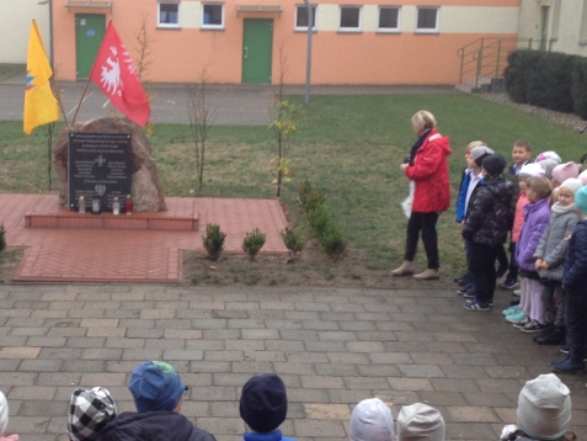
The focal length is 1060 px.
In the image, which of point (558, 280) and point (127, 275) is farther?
point (127, 275)

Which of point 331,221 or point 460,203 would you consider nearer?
point 460,203

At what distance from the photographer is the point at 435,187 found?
11.1m

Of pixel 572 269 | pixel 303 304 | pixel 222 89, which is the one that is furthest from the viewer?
pixel 222 89

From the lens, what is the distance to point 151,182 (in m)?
13.5

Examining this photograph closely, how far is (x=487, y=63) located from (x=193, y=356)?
1284 inches

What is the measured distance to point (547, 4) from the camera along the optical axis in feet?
120

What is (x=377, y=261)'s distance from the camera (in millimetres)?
12166

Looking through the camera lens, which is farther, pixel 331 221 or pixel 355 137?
pixel 355 137

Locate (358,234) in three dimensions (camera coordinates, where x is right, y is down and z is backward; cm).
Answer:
(81, 18, -1342)

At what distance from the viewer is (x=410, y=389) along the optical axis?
8241 mm

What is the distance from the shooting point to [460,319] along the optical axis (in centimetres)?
1022

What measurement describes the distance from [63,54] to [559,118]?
57.3 ft

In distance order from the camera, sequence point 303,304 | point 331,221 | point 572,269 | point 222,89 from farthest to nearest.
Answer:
point 222,89
point 331,221
point 303,304
point 572,269

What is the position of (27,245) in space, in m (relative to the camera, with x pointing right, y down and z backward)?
(-3.09, 0.29, -12.17)

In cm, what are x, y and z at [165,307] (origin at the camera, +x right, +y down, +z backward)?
(-123, 83, -1012)

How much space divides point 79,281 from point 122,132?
2.89m

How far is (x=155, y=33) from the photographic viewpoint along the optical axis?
38.0 meters

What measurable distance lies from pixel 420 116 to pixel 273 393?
25.9ft

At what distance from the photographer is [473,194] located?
10.3m

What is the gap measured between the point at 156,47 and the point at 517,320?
29615mm

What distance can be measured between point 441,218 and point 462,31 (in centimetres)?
2602

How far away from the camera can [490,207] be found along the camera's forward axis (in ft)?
33.2
